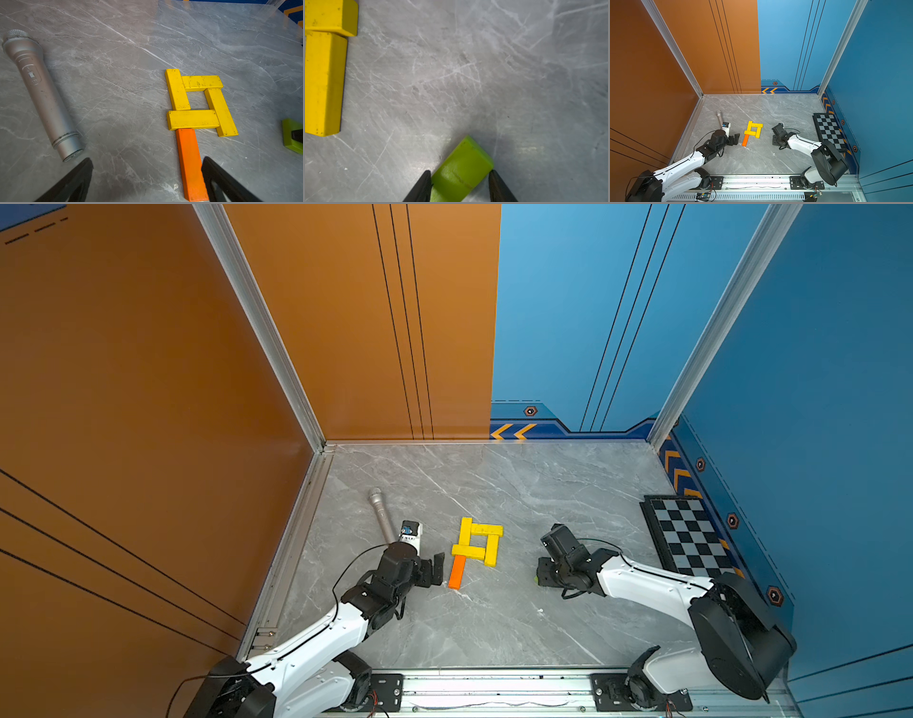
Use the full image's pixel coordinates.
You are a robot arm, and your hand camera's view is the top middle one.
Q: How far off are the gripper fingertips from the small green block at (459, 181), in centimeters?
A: 0.3 cm
